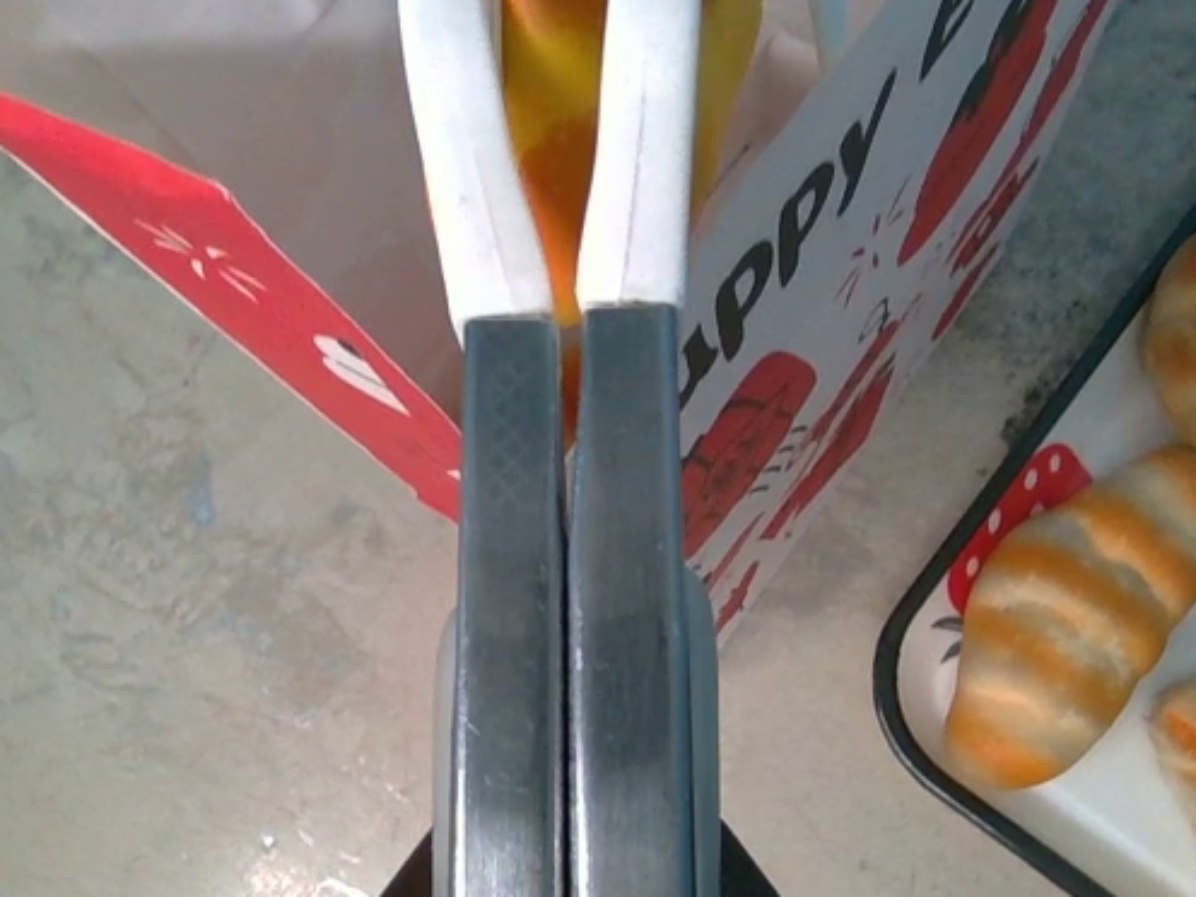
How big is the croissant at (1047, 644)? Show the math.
True span: about 13.2 cm
Edges: (957, 771), (1187, 449)
Span in the image = sqrt((1187 - 957)^2 + (771 - 449)^2) = 396 px
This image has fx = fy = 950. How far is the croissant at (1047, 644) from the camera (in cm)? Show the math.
Depth = focal length * true span / span in the image = 950 * 13.2 / 396 = 31.7 cm
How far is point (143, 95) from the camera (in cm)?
15.3
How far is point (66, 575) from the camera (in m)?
0.41
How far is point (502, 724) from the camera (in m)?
0.07
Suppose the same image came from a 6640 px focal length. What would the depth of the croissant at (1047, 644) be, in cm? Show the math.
Depth = focal length * true span / span in the image = 6640 * 13.2 / 396 = 221.3 cm
